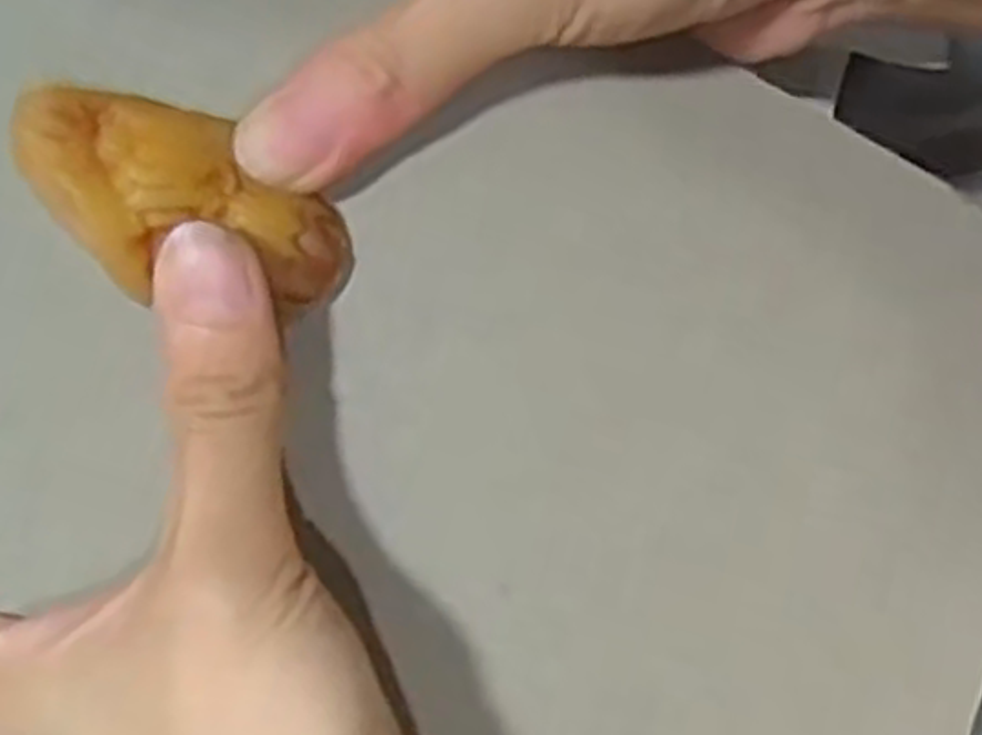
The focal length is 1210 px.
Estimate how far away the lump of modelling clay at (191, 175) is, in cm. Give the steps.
Endpoints: (17, 166), (353, 254)
Real size ≈ 5.9 cm
Size in pixels = √((353 − 17)² + (254 − 166)²) = 347 px
Distance = focal length × real size / size in pixels = 1210 × 5.9 / 347 = 20.6 cm
